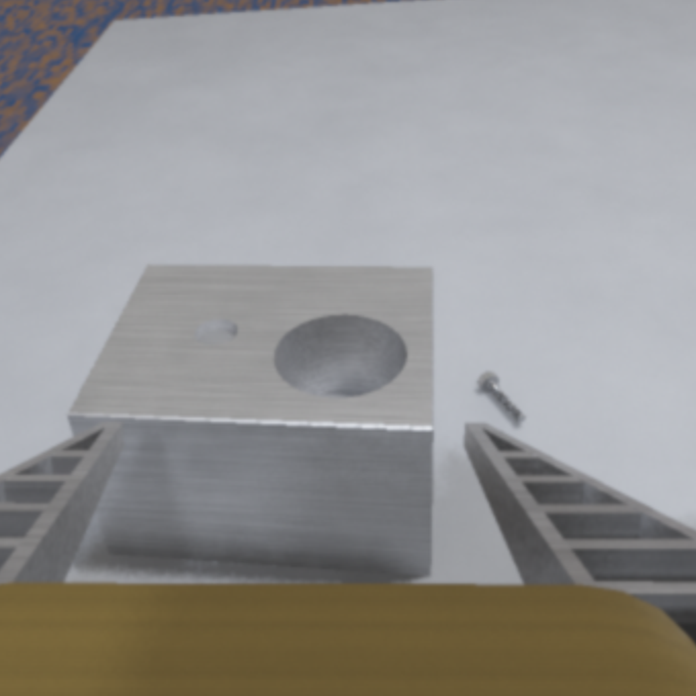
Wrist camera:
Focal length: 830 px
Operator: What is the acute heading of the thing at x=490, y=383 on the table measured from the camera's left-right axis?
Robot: 67 deg
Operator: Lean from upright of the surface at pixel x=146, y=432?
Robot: 0 deg
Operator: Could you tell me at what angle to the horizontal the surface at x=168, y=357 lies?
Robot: 0 deg
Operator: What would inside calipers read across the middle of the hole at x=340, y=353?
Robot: 3.7 cm
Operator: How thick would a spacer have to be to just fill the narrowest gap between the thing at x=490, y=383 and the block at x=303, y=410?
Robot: 1.7 cm
